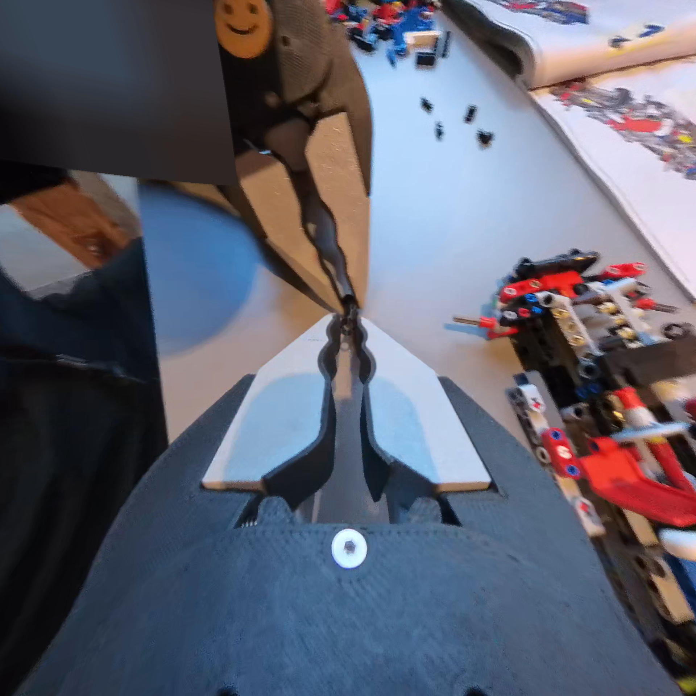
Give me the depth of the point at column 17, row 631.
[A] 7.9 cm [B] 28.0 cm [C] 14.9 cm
C
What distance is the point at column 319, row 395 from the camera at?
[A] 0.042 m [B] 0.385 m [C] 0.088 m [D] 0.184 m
C
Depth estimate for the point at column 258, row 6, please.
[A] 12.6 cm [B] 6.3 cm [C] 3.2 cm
A
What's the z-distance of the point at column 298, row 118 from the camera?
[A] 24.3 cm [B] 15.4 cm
B
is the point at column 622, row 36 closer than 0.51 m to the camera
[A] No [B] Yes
B
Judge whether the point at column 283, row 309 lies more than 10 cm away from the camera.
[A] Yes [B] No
A
